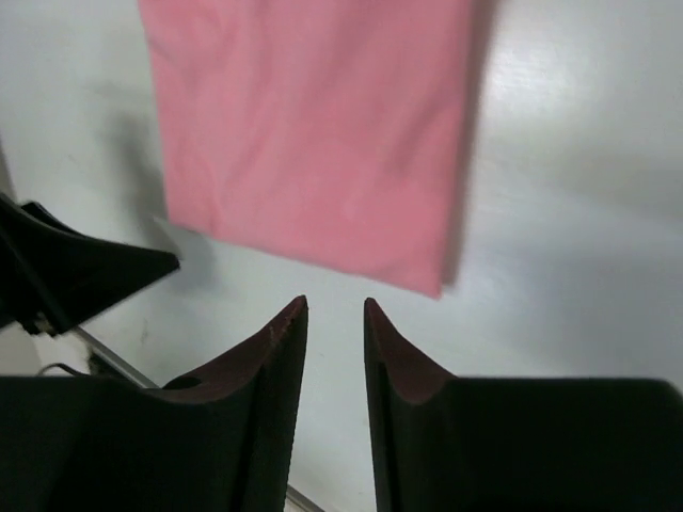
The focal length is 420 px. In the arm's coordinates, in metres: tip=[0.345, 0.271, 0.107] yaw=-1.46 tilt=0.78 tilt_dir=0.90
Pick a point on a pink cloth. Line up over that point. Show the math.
Pink cloth: pixel (312, 112)
Going straight down, the gripper lands at: (434, 244)
Offset right in the picture ≈ -0.080 m
Offset up in the picture ≈ 0.063 m
Picture right, in the arm's axes = (cos(yaw), sin(yaw)) = (cos(-1.46), sin(-1.46)) = (0.111, -0.994)
Picture up, in the arm's axes = (-sin(yaw), cos(yaw)) = (0.994, 0.111)
Move = offset right * picture right + offset up * picture up = -0.080 * (0.111, -0.994) + 0.063 * (0.994, 0.111) = (0.054, 0.087) m
New position = tip + move = (0.345, 0.271) + (0.054, 0.087) = (0.399, 0.358) m
Distance to move = sqrt(0.054^2 + 0.087^2) = 0.102 m
Lined up already (within 0.02 m)? 0.102 >= 0.02, so no
